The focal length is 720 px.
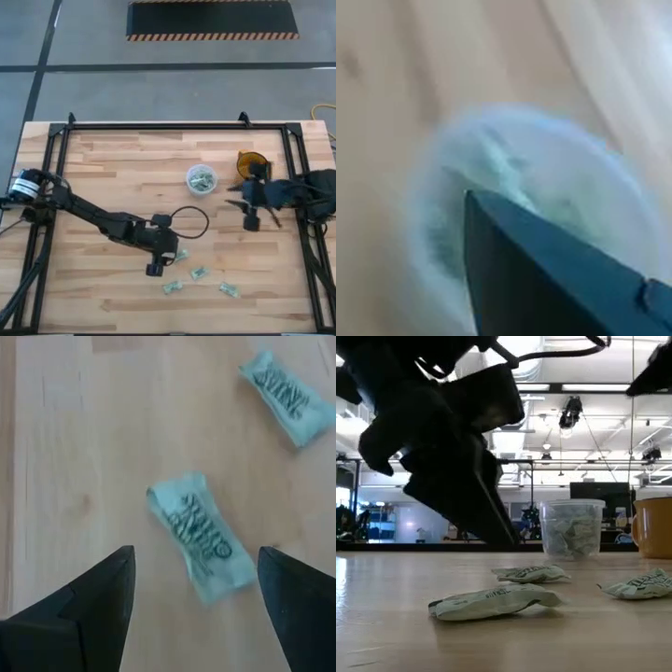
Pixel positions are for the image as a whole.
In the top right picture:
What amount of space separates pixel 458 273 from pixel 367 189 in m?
0.114

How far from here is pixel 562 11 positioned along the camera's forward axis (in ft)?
1.605

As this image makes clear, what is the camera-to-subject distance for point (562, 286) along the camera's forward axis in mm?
80

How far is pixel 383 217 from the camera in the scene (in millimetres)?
355

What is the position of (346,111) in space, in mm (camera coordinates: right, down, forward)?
(-84, -30, 380)

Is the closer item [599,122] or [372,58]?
[372,58]

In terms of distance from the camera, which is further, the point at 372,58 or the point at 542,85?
the point at 542,85

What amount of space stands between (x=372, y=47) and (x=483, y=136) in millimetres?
140

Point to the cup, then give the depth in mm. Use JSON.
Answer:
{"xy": [609, 204], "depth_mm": 312}

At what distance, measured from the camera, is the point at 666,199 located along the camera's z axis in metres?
0.436

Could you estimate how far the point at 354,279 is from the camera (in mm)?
333

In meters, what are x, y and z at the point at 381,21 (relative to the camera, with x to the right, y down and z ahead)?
(-0.073, -0.088, 0.424)

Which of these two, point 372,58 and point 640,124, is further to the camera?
point 640,124

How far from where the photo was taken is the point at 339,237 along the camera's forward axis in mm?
341

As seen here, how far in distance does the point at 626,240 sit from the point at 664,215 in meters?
0.130

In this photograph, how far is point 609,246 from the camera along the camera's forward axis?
30.5cm

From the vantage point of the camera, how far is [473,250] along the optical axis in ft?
0.344
